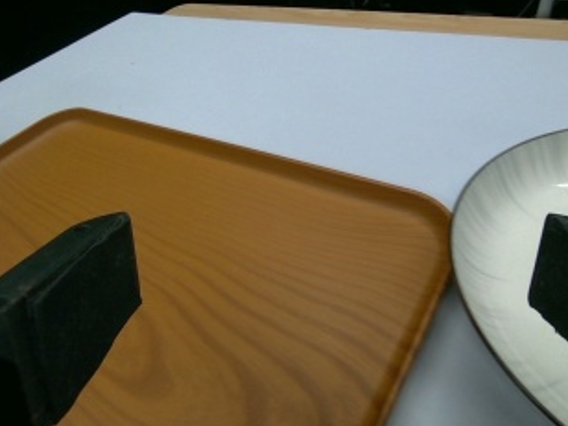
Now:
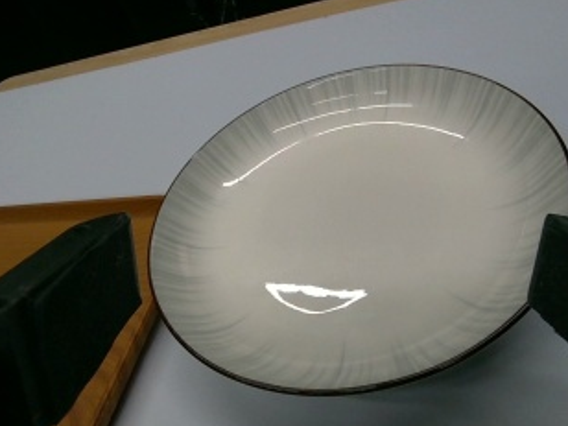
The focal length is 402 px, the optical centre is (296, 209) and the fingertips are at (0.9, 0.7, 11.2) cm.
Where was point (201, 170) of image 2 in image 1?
[488, 185]
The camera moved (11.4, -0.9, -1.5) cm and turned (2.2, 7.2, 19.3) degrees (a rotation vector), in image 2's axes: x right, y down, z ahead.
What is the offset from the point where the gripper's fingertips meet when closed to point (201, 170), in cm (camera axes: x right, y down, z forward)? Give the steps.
In image 1: (488, 185)
Lens distortion: small
Corrected for the turn = (488, 185) rotated by (-2.2, -7.2, -19.3) degrees = (414, 150)
Shift in x = 414 − 201 = 213 px
Pixels from centre = 414 − 296 = 118 px
Depth = (focal length × move right − pixels from centre × move ahead) / shift = (402 × 11.4 − 118 × (-1.5)) / 213 = (4582.8 − (-177)) / 213 = 4759.8 / 213 = 22.3 cm
Right of the camera = (x − centre x) × depth / focal length = (201 − 296) × 22.3 / 402 = -5.3 cm
Down from the camera = (y − centre y) × depth / focal length = (170 − 209) × 22.3 / 402 = -2.2 cm
Offset = (right, down, depth) − fingertips = (-5.3, -2.2, 22.3) − (0.9, 0.7, 11.2) = (-6.2, -2.9, 11.1) cm
Between the fingers? no
